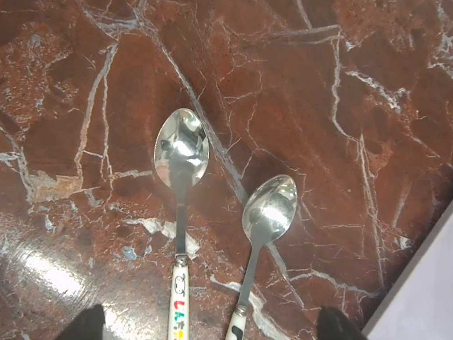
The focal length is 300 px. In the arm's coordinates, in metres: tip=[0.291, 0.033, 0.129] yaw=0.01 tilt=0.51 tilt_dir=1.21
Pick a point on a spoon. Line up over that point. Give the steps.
Spoon: at (273, 202)
Going straight down, the gripper lands at: (177, 232)
Gap right in the picture ≈ 0.061 m
Gap up in the picture ≈ 0.021 m
Picture right, in the arm's axes = (cos(yaw), sin(yaw)) = (cos(0.01), sin(0.01)) = (1.000, 0.010)
Picture up, in the arm's axes = (-sin(yaw), cos(yaw)) = (-0.010, 1.000)
Move = gap right × picture right + gap up × picture up = 0.061 × (1.000, 0.010) + 0.021 × (-0.010, 1.000) = (0.061, 0.022) m
New position = tip + move = (0.291, 0.033) + (0.061, 0.022) = (0.352, 0.055) m
Length of the move = √(0.061² + 0.022²) = 0.065 m
Lined up before moving (within 0.02 m)? 0.065 ≥ 0.02, so no
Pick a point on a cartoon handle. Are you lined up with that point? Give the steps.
Cartoon handle: at (179, 295)
Going straight down, the gripper lands at: (177, 232)
Gap right in the picture ≈ 0.001 m
Gap up in the picture ≈ -0.039 m
Picture right, in the arm's axes = (cos(yaw), sin(yaw)) = (cos(0.01), sin(0.01)) = (1.000, 0.010)
Picture up, in the arm's axes = (-sin(yaw), cos(yaw)) = (-0.010, 1.000)
Move = gap right × picture right + gap up × picture up = 0.001 × (1.000, 0.010) + (-0.039) × (-0.010, 1.000) = (0.001, -0.039) m
New position = tip + move = (0.291, 0.033) + (0.001, -0.039) = (0.292, -0.006) m
Length of the move = √(0.001² + (-0.039)²) = 0.039 m
Lined up (within 0.02 m)? 0.039 ≥ 0.02, so no
